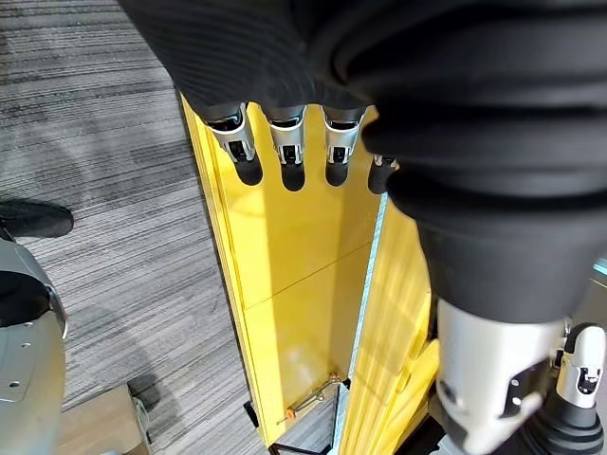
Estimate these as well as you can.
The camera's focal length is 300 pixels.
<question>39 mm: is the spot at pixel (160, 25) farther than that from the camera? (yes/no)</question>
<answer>yes</answer>
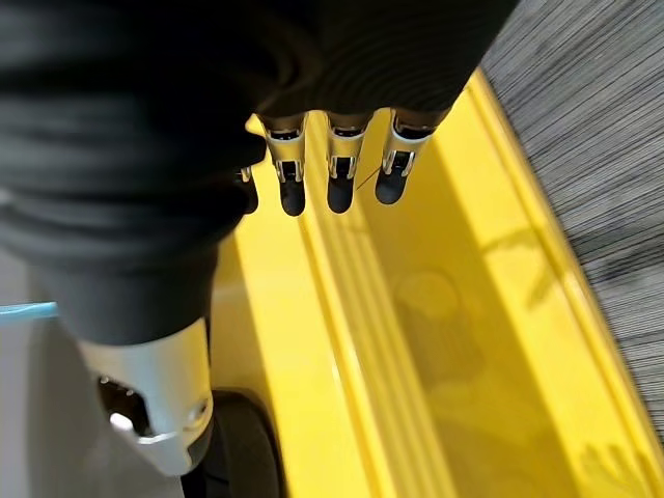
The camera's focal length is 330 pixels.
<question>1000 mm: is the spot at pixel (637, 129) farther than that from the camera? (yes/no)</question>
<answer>no</answer>
